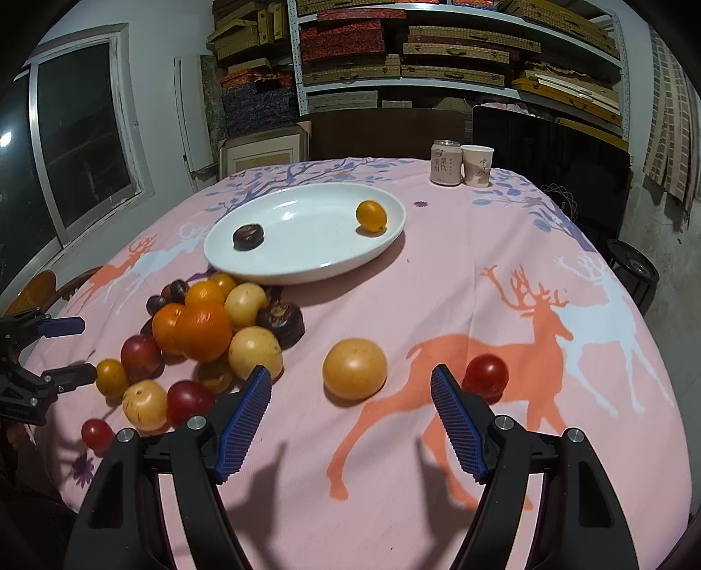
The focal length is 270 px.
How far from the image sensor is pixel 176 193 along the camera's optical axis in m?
1.26

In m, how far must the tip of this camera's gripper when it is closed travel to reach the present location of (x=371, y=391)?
0.04

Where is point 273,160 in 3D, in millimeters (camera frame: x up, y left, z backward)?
(792, 451, -1356)

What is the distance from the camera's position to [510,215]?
0.36 meters

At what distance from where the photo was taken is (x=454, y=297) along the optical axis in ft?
0.76

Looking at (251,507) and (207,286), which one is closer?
(251,507)

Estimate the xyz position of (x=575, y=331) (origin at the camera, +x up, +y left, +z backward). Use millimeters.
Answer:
(-30, -206, -185)

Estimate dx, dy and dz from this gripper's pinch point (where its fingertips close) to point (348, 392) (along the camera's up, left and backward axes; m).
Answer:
(-0.022, 0.004, -0.032)

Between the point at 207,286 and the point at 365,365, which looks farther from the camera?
the point at 207,286

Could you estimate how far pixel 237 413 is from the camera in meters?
0.08

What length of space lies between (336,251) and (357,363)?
168mm

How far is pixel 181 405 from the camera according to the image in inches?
5.32

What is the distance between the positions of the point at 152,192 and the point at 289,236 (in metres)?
1.38

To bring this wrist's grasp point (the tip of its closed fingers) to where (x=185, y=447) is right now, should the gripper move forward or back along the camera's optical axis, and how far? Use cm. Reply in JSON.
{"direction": "back", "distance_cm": 7.2}

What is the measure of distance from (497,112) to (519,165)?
0.28 m

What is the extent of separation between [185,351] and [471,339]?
0.682 ft

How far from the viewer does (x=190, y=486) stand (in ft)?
0.15

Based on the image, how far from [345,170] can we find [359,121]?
2.847ft

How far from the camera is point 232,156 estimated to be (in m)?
1.39

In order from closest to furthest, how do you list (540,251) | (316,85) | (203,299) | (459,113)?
(203,299) → (540,251) → (459,113) → (316,85)

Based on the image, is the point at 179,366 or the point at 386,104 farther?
the point at 386,104

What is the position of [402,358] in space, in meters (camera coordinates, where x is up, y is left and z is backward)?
(-0.042, -0.035, -0.186)

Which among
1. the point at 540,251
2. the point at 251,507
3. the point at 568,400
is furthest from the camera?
the point at 540,251

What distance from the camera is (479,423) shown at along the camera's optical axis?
2.83 inches

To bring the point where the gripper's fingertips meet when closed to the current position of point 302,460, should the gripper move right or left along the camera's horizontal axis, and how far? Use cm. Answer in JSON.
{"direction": "left", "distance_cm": 3.0}

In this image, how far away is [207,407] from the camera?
5.66 inches

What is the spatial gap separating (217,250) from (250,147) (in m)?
1.42
